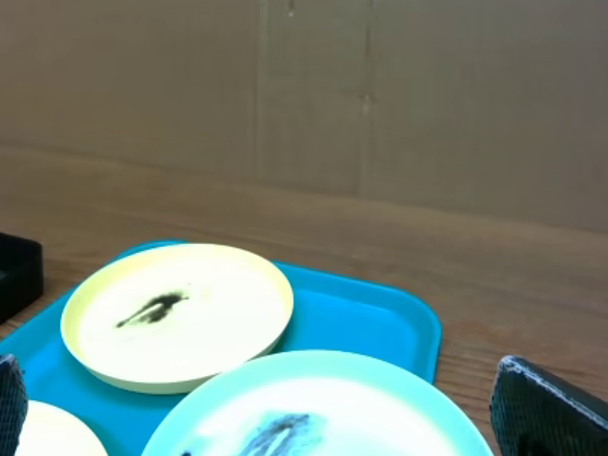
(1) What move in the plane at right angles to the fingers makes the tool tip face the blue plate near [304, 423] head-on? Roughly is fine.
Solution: 3 cm to the right, 17 cm down
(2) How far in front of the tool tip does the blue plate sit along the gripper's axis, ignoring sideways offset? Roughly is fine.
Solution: Roughly 14 cm
